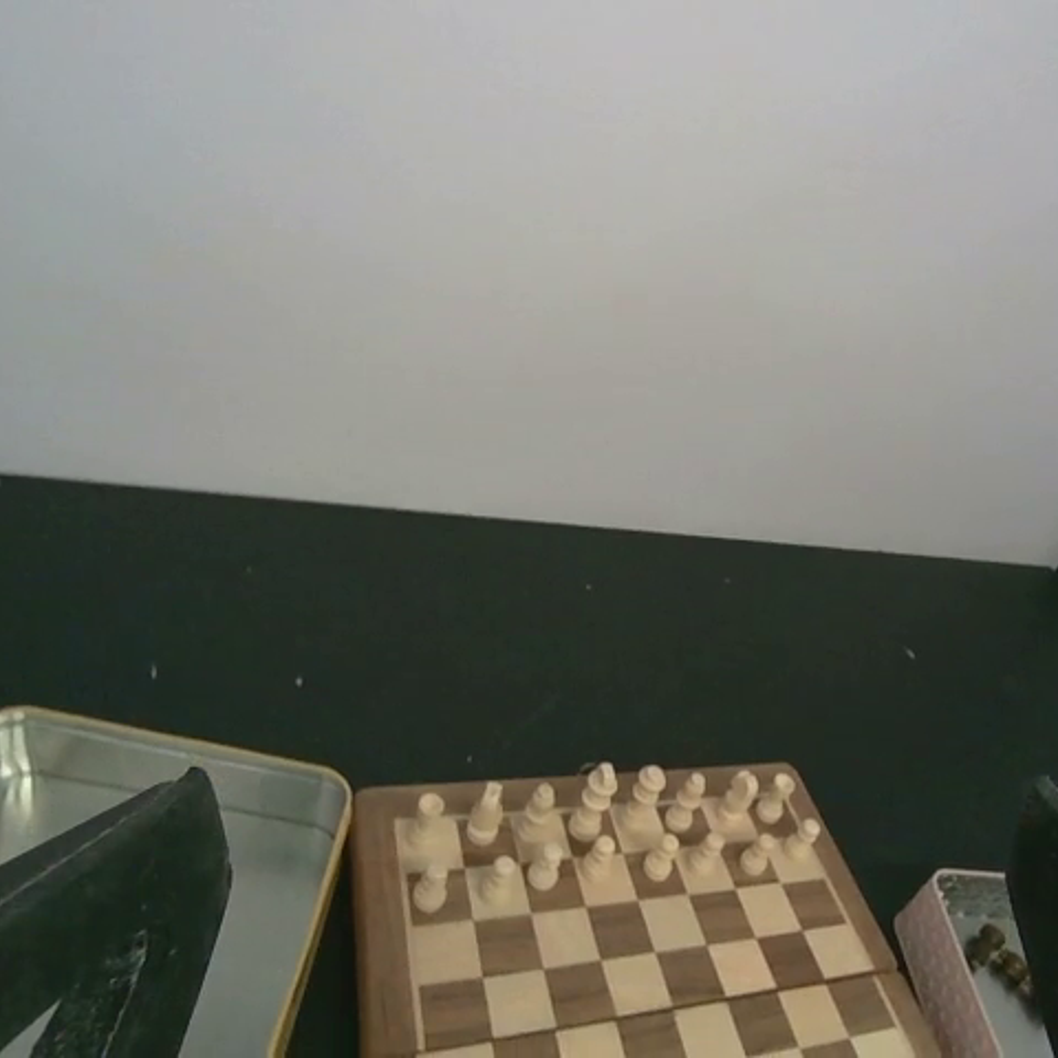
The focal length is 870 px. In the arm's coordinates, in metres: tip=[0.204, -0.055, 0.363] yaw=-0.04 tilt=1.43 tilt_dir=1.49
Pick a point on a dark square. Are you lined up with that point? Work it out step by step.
Dark square: at (452, 1008)
Going straight down, the gripper lands: below the picture
Offset right in the picture ≈ 0.018 m
Offset up in the picture ≈ 0.146 m
Picture right, in the arm's axes = (cos(yaw), sin(yaw)) = (cos(-0.04), sin(-0.04)) = (0.999, -0.040)
Picture up, in the arm's axes = (-sin(yaw), cos(yaw)) = (0.040, 0.999)
Move = offset right × picture right + offset up × picture up = 0.018 × (0.999, -0.040) + 0.146 × (0.040, 0.999) = (0.024, 0.145) m
Goal = tip + move = (0.204, -0.055) + (0.024, 0.145) = (0.228, 0.090) m
Distance to move = √(0.024² + 0.145²) = 0.147 m
Lined up (within 0.02 m)? 0.147 ≥ 0.02, so no
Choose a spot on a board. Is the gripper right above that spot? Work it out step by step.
Board: at (724, 959)
Going straight down, the gripper lands: below the picture
Offset right in the picture ≈ 0.156 m
Offset up in the picture ≈ 0.194 m
Picture right, in the arm's axes = (cos(yaw), sin(yaw)) = (cos(-0.04), sin(-0.04)) = (0.999, -0.040)
Picture up, in the arm's axes = (-sin(yaw), cos(yaw)) = (0.040, 0.999)
Move = offset right × picture right + offset up × picture up = 0.156 × (0.999, -0.040) + 0.194 × (0.040, 0.999) = (0.164, 0.188) m
Goal = tip + move = (0.204, -0.055) + (0.164, 0.188) = (0.368, 0.133) m
Distance to move = √(0.164² + 0.188²) = 0.249 m
Lined up (within 0.02 m)? 0.249 ≥ 0.02, so no
